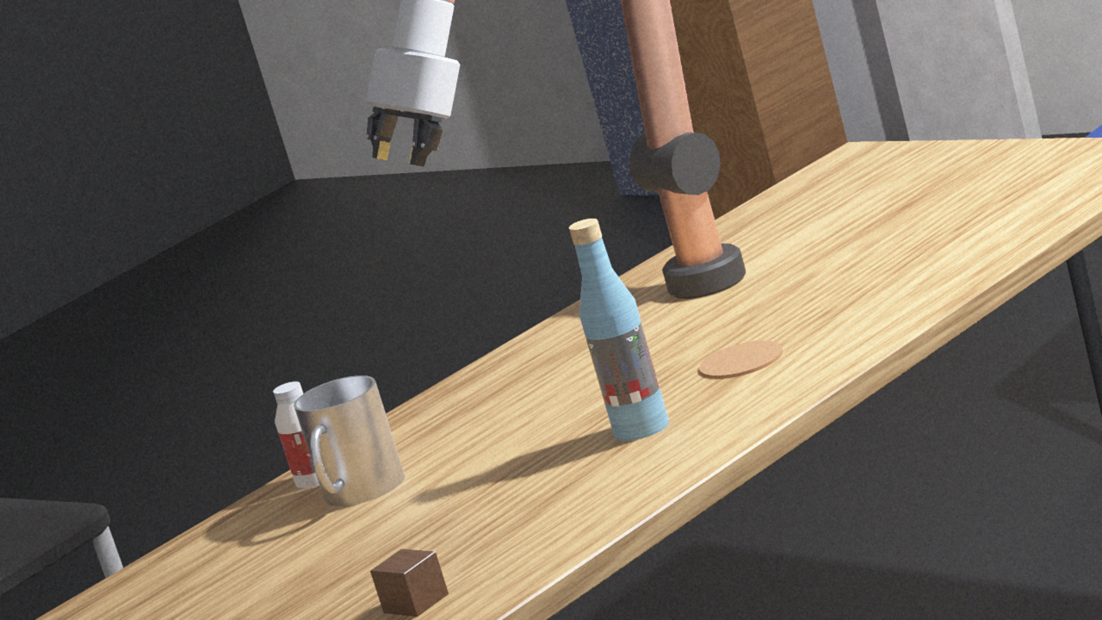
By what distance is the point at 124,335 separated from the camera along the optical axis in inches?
248.52

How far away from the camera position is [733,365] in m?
2.87

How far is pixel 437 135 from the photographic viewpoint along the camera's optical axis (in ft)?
9.38

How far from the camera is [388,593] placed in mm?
2481

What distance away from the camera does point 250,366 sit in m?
5.79

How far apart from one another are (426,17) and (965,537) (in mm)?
1474

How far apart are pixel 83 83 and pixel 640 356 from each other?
4.32 m

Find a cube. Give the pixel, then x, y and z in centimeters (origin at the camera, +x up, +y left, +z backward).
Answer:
[409,582], at (-25.3, 13.2, -245.9)

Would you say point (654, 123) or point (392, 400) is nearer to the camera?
point (654, 123)

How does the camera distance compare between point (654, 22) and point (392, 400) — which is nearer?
point (654, 22)

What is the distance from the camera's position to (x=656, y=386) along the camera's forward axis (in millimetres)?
2748

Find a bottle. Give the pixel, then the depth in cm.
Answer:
(616, 341), 271.3 cm

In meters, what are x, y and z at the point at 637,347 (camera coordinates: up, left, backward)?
(-0.039, -0.089, -2.724)

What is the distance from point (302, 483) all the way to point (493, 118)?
13.012ft

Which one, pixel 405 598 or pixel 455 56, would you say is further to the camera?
pixel 455 56

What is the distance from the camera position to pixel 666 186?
10.178 feet

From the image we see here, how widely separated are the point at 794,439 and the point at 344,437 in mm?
471

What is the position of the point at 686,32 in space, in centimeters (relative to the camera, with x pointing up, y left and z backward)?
(55.2, -26.9, -525.7)

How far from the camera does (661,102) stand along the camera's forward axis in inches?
121.36
